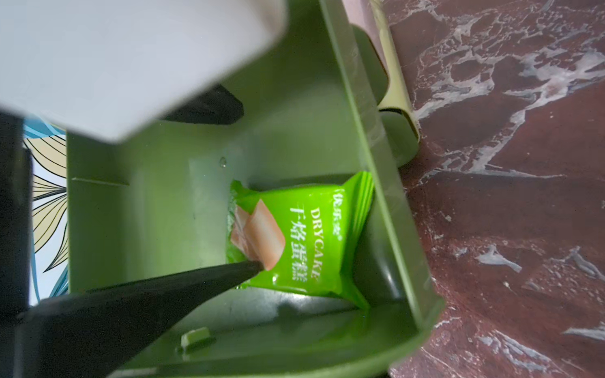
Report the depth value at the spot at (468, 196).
About 21.3 centimeters from the camera.
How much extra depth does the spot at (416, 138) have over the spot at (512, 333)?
The spot at (416, 138) sits 6.0 centimeters further back.
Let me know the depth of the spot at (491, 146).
Maybe 21.6 centimeters.
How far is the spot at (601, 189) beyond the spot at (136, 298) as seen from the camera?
My estimate is 9.8 centimeters.
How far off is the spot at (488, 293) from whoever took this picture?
Somewhere near 18.3 centimeters.
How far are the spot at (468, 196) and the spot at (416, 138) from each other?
Approximately 5.9 centimeters.
